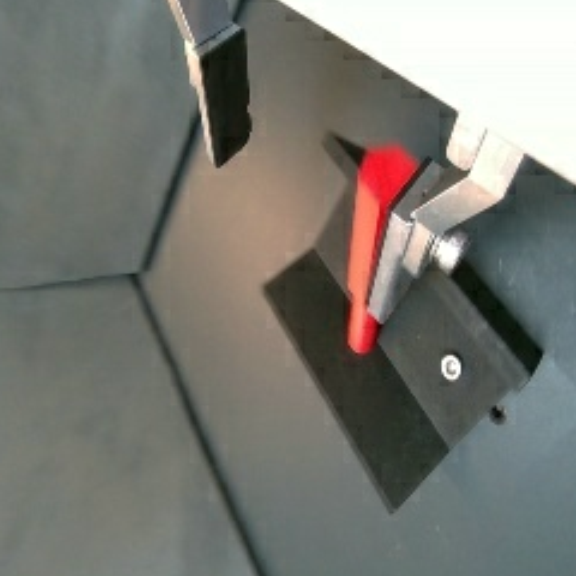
Checking: how far is the spot at pixel (152, 37) from my camera right now?
About 294 mm from the camera.
Tell me the distance between the camera and the spot at pixel (97, 510).
About 313 mm from the camera.
Is it the case that the spot at pixel (346, 315) is closer to the camera than the spot at pixel (428, 466)? Return a boolean.
false
Camera distance of the spot at pixel (308, 186)?
255 mm, roughly.
